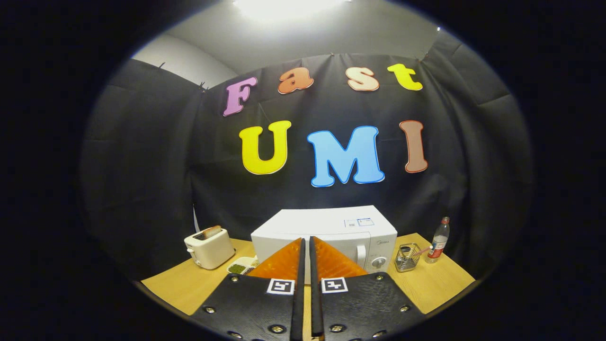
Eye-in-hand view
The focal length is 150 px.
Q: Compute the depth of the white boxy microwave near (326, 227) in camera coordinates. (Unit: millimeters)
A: Its depth is about 411 millimeters.
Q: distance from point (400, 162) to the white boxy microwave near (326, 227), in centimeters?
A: I'd say 50.2 centimeters.
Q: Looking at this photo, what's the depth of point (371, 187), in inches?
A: It's about 25.9 inches away.
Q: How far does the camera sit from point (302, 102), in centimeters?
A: Approximately 72.7 centimeters.
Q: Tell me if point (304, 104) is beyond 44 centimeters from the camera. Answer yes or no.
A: Yes
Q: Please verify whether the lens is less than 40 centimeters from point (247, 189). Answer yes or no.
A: No
